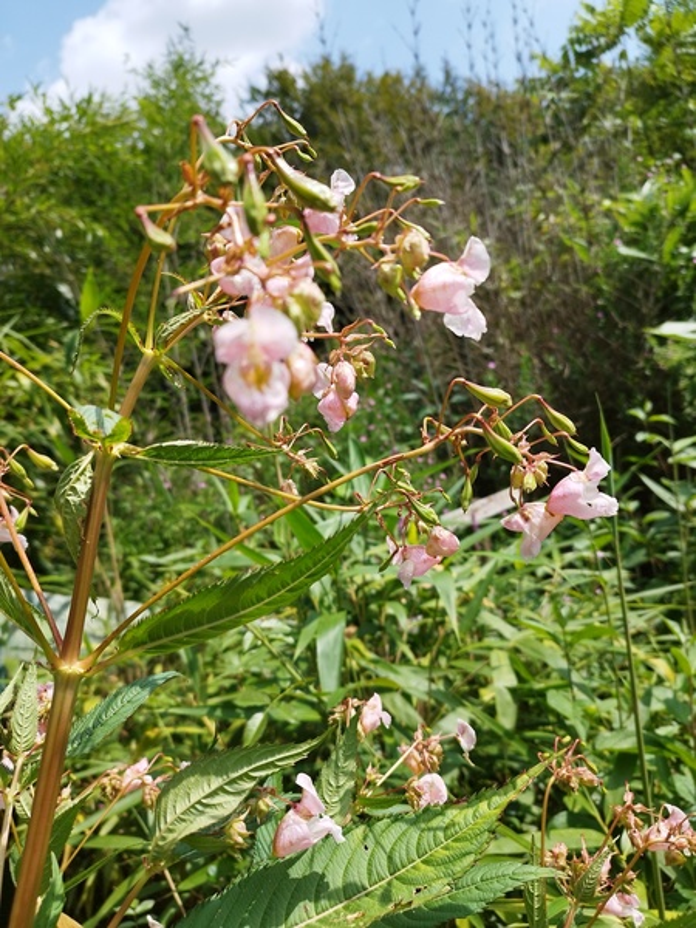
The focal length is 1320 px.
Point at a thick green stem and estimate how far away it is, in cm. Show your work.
Pixel: (61, 709)
Edges: (23, 927), (102, 453)
Span in the image = sqrt((102 - 23)^2 + (927 - 453)^2) = 481 px
Actual span: about 15.5 cm
Depth = focal length * actual span / span in the image = 1320 * 15.5 / 481 = 42.5 cm
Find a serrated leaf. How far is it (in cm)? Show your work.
Pixel: (375, 873)
Edges: (180, 925), (542, 767)
Span in the image = sqrt((542 - 180)^2 + (925 - 767)^2) = 395 px
Actual span: about 13.2 cm
Depth = focal length * actual span / span in the image = 1320 * 13.2 / 395 = 44.1 cm
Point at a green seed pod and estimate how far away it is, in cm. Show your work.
Pixel: (305, 187)
Edges: (271, 161), (336, 211)
Span in the image = sqrt((336 - 271)^2 + (211 - 161)^2) = 82 px
Actual span: about 2.4 cm
Depth = focal length * actual span / span in the image = 1320 * 2.4 / 82 = 38.6 cm
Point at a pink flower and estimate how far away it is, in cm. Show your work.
Pixel: (257, 362)
Edges: (257, 305), (259, 424)
Span in the image = sqrt((259 - 257)^2 + (424 - 305)^2) = 119 px
Actual span: about 3.3 cm
Depth = focal length * actual span / span in the image = 1320 * 3.3 / 119 = 36.6 cm
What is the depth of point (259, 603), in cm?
42.6
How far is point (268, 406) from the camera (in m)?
0.365
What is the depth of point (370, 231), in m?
0.444
